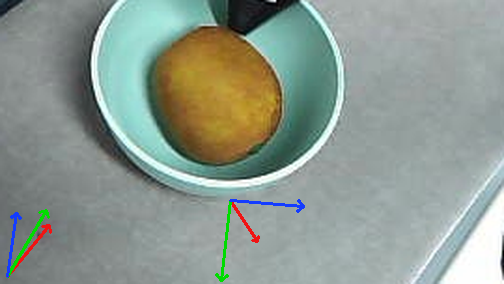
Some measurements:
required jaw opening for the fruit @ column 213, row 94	6.1 centimetres
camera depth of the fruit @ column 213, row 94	40.7 centimetres
